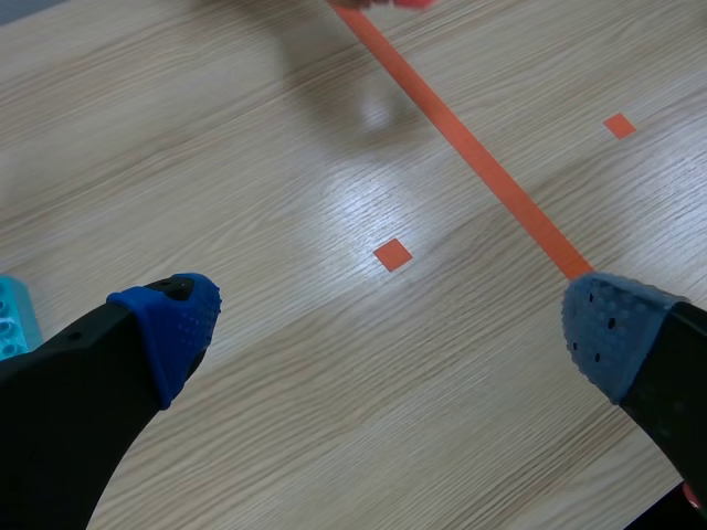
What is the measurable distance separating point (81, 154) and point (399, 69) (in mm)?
270

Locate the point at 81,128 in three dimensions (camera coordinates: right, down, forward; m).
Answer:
(-0.227, -0.120, 0.353)

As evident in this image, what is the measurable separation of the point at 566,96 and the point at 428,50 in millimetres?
123

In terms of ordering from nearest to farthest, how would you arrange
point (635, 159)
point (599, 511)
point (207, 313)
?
point (207, 313)
point (599, 511)
point (635, 159)

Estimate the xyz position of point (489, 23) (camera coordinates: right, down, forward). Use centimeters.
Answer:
(11.9, -22.6, 38.7)

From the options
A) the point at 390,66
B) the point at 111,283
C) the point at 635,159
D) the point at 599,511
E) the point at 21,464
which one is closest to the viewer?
the point at 21,464

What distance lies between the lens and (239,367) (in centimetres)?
27.7

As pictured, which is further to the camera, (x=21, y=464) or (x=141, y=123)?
(x=141, y=123)

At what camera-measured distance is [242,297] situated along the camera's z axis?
29.5 cm

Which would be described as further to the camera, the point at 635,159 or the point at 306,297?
the point at 635,159

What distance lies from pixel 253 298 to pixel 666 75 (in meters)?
0.39

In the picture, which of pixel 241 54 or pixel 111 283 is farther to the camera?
pixel 241 54

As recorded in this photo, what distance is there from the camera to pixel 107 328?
7.7 cm

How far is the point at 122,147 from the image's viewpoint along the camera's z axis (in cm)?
34.5

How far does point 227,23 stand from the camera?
1.296 ft

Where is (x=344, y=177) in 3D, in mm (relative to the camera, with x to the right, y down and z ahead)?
(-10, -74, 329)

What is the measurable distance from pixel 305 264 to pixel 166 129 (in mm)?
170

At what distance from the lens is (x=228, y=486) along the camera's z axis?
252mm

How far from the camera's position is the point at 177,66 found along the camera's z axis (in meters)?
0.38

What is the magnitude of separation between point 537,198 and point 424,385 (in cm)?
16.3

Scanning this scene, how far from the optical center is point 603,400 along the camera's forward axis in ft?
0.87

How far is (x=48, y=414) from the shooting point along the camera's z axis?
0.213 feet

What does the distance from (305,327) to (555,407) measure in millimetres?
164
